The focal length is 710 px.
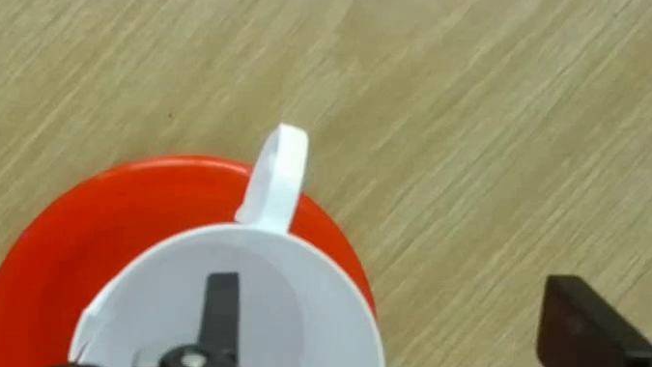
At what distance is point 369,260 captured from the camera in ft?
0.876

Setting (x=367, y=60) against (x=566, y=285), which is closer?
(x=566, y=285)

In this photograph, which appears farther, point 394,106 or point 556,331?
point 394,106

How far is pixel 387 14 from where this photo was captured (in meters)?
0.273

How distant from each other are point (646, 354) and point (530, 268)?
154 millimetres

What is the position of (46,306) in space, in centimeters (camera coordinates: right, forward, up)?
(-9.5, 23.3, -4.2)

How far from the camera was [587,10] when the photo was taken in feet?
0.961

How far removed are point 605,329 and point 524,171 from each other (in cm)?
14.9

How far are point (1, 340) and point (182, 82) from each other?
0.109 meters

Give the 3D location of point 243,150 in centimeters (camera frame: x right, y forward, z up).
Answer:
(-3.0, 25.8, 1.2)

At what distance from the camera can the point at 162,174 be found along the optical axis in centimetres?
24.1

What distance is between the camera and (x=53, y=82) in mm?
244

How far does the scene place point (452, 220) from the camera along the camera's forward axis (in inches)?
10.85

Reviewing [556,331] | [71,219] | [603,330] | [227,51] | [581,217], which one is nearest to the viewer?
[603,330]

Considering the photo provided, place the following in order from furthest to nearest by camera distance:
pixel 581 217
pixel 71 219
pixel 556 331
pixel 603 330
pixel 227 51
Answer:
1. pixel 581 217
2. pixel 227 51
3. pixel 71 219
4. pixel 556 331
5. pixel 603 330

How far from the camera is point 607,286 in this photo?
289 mm

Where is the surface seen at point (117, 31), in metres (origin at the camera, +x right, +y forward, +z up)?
(-0.074, 0.250, 0.054)

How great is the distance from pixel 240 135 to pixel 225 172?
0.064 ft

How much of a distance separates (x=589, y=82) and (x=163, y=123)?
0.548 feet

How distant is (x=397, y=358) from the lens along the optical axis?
268 mm

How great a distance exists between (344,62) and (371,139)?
0.030 meters

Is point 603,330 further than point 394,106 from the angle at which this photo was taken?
No

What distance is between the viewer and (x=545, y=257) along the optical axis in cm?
28.3
